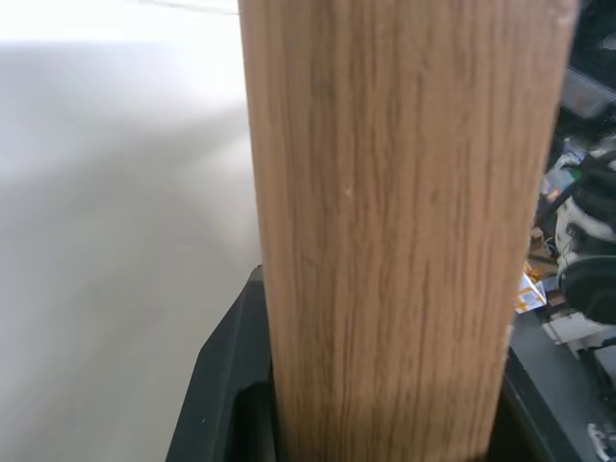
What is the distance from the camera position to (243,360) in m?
0.062

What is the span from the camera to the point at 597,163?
0.220 m

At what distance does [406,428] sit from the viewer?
0.188ft

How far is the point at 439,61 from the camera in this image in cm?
4.7

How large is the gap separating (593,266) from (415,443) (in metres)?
0.276

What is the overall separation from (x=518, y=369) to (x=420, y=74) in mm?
50

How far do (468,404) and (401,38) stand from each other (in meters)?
0.053

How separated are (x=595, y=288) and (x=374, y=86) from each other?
0.310 metres

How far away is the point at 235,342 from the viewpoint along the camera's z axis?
0.220 ft

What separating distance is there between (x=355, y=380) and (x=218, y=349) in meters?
0.026

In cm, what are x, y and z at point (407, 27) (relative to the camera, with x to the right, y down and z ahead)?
(1.2, -2.4, 4.5)

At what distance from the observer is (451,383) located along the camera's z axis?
0.057 meters

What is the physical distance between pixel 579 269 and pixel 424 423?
276 mm

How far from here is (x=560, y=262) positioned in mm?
282

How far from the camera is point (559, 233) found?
26.9 cm

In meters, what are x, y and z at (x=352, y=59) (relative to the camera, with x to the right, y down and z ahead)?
(0.005, -0.021, 0.045)

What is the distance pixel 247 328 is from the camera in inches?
2.72

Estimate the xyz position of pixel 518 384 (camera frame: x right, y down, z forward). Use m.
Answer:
(0.034, 0.025, 0.061)
